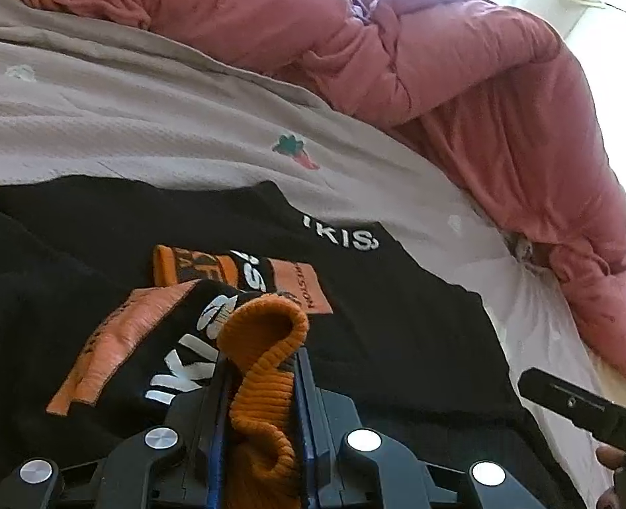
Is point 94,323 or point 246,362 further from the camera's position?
point 94,323

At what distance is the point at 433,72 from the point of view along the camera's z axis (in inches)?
21.55

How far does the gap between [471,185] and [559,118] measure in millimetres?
210

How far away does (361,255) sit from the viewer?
37.4 centimetres

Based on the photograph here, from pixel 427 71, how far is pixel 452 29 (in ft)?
0.272

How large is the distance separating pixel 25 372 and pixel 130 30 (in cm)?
42.2

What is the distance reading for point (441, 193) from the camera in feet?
2.100

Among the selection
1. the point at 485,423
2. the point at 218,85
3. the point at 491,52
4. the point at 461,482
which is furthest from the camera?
the point at 491,52

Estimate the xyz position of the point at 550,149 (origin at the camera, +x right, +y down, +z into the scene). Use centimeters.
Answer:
(39.1, -16.9, 56.9)

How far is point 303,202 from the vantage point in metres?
0.389

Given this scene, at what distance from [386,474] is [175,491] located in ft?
0.126

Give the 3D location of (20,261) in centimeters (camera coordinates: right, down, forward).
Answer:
(-14.4, 0.2, 16.4)

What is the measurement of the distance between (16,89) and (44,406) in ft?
0.974

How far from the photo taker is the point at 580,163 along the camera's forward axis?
547mm

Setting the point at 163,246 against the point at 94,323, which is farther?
the point at 163,246

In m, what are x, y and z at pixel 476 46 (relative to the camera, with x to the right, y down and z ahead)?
(0.249, -0.304, 0.511)

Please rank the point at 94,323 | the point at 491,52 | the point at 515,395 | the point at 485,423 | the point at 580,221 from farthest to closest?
the point at 580,221, the point at 491,52, the point at 515,395, the point at 485,423, the point at 94,323

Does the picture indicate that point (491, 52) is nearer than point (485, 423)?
No

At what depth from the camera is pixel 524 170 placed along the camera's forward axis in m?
0.634

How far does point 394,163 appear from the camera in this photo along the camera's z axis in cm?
60.3

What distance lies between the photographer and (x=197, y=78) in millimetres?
446

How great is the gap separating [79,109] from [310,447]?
13.65 inches

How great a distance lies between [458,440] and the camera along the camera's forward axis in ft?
0.853
